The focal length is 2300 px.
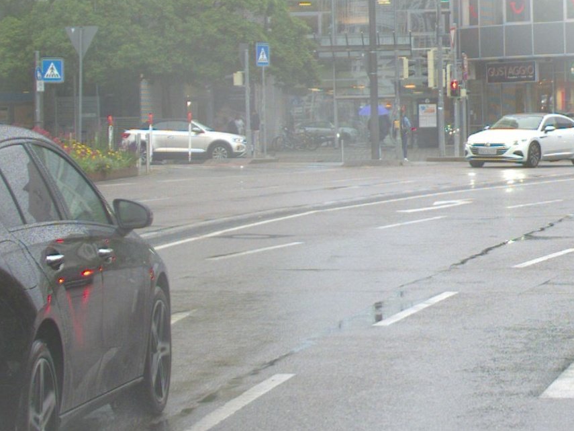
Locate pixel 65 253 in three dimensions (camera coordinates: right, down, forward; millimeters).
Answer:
(-745, 125, 7819)

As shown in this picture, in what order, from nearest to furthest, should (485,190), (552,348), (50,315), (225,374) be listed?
(50,315), (225,374), (552,348), (485,190)

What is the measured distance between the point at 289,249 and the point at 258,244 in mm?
1159

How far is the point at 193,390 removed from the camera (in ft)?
38.7

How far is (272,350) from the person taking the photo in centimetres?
1345

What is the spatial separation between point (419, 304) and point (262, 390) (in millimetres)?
4878

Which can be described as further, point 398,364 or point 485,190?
point 485,190

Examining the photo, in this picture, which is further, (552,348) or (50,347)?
(552,348)

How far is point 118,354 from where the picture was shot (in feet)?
25.6

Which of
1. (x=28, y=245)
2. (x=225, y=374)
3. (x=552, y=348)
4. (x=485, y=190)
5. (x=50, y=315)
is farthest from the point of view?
(x=485, y=190)

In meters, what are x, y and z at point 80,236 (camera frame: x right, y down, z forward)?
(-0.68, 0.07, 7.61)

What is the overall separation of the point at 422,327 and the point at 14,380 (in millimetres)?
7636

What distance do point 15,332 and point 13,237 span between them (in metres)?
0.36

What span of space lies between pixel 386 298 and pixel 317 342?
140 inches

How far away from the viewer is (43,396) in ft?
24.9

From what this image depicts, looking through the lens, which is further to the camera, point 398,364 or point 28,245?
point 398,364

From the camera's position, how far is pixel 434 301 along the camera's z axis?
17.0 meters

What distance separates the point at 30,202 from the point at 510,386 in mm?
4736

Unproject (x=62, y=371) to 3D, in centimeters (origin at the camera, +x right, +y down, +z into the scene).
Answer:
(-73, 51, 763)

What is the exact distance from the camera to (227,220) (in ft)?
91.3

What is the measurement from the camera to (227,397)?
37.8 feet

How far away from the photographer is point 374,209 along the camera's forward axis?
30.4m

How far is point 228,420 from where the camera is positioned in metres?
10.7
